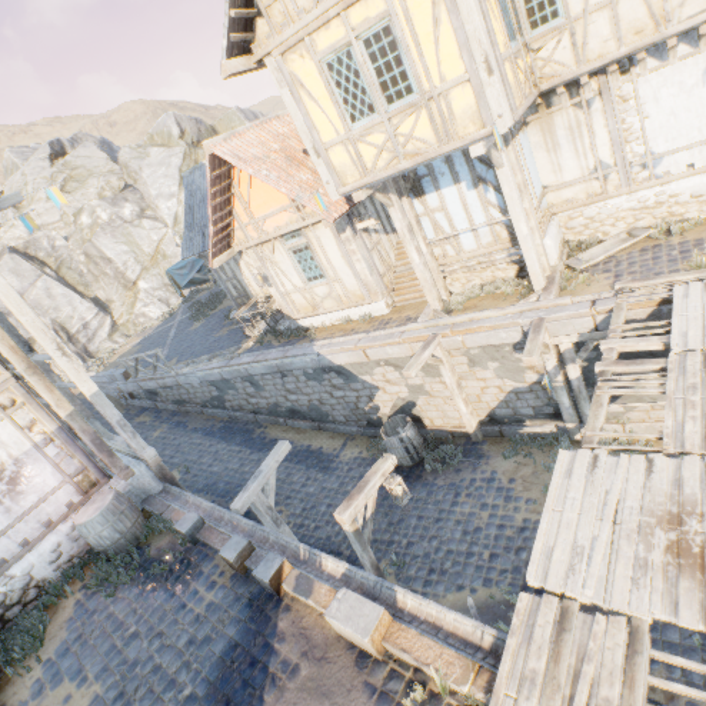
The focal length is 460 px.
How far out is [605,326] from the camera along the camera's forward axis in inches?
354

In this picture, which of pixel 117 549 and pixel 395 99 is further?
pixel 117 549

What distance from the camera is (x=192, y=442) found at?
57.2 ft

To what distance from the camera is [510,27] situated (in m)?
8.49

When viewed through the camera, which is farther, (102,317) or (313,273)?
(102,317)

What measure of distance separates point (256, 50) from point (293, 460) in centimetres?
1119

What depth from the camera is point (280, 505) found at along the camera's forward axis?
44.4ft

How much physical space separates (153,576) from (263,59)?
10092mm

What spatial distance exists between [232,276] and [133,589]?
531 inches

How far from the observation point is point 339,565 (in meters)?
6.78

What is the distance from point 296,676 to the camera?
5.80 m

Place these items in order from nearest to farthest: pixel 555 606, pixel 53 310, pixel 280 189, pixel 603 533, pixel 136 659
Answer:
pixel 555 606 < pixel 603 533 < pixel 136 659 < pixel 280 189 < pixel 53 310

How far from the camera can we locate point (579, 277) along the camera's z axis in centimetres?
1012

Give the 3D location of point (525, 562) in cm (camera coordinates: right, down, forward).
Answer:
(341, 411, 908)

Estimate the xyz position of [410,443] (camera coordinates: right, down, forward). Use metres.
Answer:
(1.73, 2.65, 13.56)

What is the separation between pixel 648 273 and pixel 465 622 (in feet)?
26.1

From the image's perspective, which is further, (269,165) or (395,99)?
(269,165)

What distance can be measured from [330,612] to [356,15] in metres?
9.30

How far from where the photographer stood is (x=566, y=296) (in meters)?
9.57

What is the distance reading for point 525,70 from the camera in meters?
8.89

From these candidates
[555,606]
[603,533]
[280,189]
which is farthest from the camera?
[280,189]

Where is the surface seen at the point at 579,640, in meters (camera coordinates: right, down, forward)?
(2.20, 2.77, 4.46)

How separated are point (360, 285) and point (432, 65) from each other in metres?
6.84
